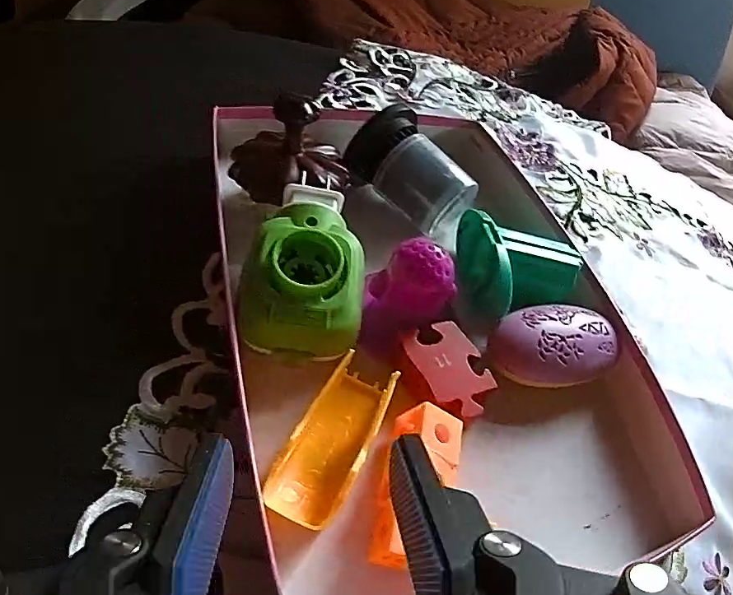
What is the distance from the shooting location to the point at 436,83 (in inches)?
17.06

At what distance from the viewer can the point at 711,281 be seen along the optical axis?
0.368 metres

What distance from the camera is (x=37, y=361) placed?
0.181 metres

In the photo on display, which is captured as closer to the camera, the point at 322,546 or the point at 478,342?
the point at 322,546

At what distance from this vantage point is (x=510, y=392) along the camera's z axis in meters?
0.226

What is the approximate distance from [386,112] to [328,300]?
12.9 cm

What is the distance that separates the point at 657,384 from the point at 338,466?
15.6 centimetres

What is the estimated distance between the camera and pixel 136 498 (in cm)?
15.5

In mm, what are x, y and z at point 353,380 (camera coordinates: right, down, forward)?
(-5, 31, 188)

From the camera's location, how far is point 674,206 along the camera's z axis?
1.450ft

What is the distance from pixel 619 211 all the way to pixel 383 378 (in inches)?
11.39

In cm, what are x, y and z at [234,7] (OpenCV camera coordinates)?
(-20.2, -47.5, 70.8)

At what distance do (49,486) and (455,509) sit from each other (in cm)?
14.9

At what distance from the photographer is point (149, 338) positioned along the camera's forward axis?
20.4 cm

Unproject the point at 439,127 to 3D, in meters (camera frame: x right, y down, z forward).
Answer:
(0.053, -0.119, 0.339)

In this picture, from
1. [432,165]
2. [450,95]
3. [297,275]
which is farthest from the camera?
[450,95]

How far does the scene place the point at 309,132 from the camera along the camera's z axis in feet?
1.014

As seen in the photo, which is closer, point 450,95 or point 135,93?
point 135,93

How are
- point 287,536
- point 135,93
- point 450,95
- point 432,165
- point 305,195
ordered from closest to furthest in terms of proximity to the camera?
point 287,536 < point 305,195 < point 432,165 < point 135,93 < point 450,95

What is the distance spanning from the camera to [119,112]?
0.316m

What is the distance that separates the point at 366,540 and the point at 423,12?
767 mm

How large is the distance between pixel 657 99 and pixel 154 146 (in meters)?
0.831
